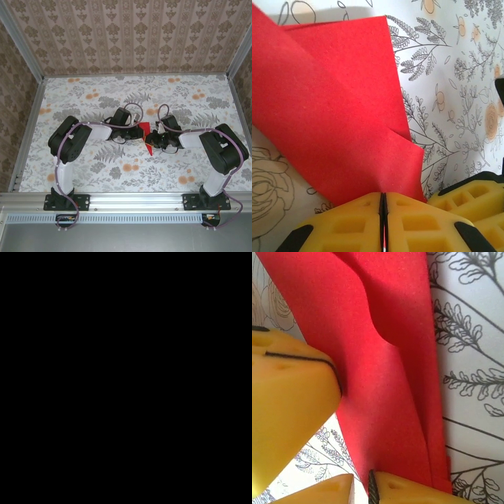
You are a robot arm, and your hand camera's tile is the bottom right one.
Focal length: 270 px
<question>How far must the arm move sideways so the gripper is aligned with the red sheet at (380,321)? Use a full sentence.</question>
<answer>In the left-right direction, the red sheet at (380,321) is displaced from the claw by 4 millimetres to the right.</answer>
